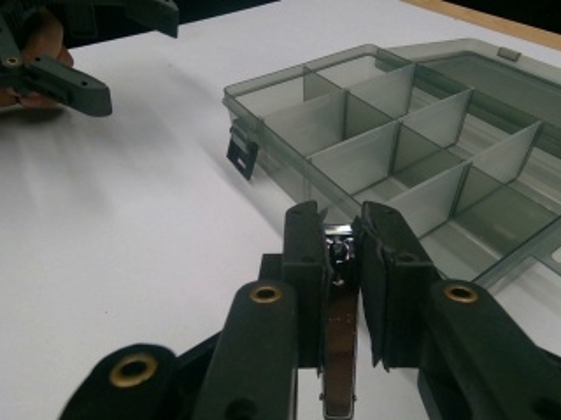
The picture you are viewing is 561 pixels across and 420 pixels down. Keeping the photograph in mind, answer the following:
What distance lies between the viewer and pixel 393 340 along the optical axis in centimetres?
7.3

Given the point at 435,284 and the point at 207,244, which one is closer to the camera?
the point at 435,284

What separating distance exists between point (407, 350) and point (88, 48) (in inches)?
18.76

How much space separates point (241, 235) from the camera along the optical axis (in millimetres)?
216

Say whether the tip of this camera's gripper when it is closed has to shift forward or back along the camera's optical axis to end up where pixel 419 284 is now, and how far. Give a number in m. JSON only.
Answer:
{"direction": "back", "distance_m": 0.041}

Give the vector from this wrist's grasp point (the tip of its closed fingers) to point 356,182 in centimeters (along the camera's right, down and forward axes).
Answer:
(2.9, -2.3, 11.3)

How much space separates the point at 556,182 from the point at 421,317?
0.199m

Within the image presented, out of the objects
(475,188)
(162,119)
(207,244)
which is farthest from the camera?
(162,119)

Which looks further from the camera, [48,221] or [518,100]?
[518,100]

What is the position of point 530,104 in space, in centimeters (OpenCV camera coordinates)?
(19.6, -8.3, 28.4)

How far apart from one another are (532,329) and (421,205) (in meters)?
0.073

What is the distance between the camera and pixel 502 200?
17.1cm

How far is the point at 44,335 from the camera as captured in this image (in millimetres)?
180

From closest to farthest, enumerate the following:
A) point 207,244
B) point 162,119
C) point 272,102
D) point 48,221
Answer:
point 207,244, point 48,221, point 272,102, point 162,119

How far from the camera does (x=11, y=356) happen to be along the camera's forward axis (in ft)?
0.573

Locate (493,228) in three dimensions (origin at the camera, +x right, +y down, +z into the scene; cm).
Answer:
(11.0, 0.9, 18.9)

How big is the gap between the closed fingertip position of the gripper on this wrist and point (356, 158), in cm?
10.9

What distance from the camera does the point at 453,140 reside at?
25.6 centimetres

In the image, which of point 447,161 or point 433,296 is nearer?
point 433,296

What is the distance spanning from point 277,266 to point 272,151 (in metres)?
0.141

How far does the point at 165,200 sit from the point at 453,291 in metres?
0.205

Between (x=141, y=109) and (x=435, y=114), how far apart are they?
235 mm

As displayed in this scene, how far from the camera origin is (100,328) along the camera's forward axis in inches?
7.11

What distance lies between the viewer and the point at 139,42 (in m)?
0.437

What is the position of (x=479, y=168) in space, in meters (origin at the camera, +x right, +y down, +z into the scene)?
(0.096, -0.020, 0.178)

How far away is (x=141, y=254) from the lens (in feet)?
0.694

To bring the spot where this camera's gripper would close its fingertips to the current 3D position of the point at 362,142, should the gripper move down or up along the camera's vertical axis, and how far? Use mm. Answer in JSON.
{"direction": "up", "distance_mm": 43}
